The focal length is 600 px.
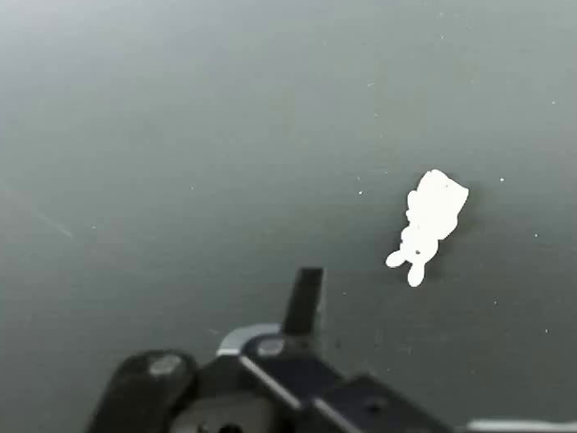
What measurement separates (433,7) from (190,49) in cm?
19.6

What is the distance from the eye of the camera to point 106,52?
51.6cm

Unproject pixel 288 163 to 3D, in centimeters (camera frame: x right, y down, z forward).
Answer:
(0.2, -4.5, 52.1)

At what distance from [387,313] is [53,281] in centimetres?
30.5

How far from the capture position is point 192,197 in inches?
21.38

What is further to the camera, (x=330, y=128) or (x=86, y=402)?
(x=86, y=402)

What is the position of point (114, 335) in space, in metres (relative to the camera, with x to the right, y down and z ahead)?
(-0.161, 0.112, 0.596)

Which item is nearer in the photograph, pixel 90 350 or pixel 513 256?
pixel 513 256

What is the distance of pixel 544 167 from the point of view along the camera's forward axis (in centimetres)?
48.7

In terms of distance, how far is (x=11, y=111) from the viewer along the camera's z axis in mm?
544

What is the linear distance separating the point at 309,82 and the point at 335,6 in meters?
0.06

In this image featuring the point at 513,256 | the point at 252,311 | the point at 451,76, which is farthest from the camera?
the point at 252,311

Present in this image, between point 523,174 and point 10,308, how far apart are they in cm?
48.2

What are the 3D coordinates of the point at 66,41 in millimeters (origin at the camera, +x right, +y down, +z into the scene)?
(-175, -140, 519)

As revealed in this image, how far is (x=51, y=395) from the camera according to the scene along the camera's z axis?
0.63 meters

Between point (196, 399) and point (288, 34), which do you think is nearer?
point (196, 399)

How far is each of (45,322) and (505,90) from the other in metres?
0.47

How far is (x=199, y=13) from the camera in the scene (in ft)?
1.63

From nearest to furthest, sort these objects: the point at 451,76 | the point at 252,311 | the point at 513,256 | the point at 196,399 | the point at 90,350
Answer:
1. the point at 196,399
2. the point at 451,76
3. the point at 513,256
4. the point at 252,311
5. the point at 90,350

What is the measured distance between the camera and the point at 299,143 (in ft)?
1.69

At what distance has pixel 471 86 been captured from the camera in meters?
0.48

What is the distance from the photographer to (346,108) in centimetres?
49.9

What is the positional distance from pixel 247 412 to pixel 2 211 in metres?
0.52
